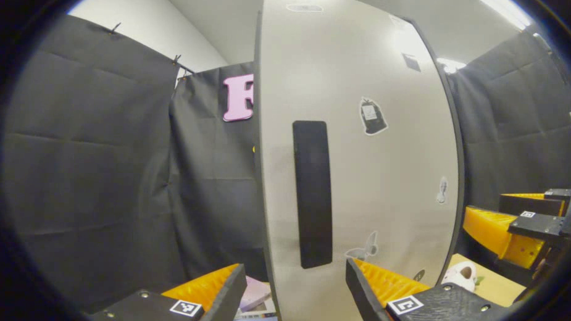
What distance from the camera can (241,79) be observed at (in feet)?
3.855

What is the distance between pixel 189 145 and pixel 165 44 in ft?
4.775

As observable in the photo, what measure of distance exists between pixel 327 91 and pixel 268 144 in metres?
0.094

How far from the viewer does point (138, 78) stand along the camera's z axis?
2.722 ft

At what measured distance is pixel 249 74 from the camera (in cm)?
118.6

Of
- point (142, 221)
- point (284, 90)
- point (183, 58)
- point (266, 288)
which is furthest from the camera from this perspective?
point (183, 58)

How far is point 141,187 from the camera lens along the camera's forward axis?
2.688 feet

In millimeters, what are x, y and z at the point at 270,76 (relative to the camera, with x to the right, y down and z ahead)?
(-16, -98, 186)

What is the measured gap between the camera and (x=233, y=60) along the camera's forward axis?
8.422 ft

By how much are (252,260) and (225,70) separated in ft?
4.562

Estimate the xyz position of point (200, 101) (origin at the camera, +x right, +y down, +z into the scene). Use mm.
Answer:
(-556, -438, 1158)

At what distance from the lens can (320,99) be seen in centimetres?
19.7

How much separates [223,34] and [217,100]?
168.0 cm

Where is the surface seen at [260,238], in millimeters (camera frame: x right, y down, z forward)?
(-131, 461, 950)

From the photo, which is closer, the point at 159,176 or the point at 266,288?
the point at 266,288

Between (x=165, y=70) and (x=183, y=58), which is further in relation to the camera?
(x=183, y=58)

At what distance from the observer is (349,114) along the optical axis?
20.4cm

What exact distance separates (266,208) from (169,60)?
60.88 inches

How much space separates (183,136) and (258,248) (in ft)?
2.810

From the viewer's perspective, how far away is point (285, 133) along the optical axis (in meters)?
0.185

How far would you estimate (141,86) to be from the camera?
0.860 metres

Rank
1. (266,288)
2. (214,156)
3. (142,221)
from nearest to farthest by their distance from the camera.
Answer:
(266,288) < (142,221) < (214,156)

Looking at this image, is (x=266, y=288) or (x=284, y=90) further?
(x=266, y=288)
